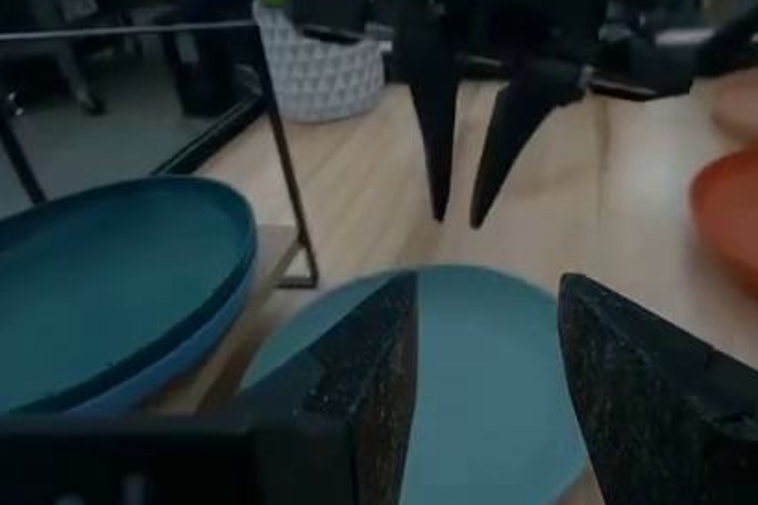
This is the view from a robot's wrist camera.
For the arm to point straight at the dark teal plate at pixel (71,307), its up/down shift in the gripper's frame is 10.7 cm down.
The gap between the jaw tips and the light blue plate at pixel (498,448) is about 20.2 cm.
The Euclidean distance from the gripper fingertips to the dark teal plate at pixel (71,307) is 29.9 cm.
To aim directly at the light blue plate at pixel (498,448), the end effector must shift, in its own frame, down.
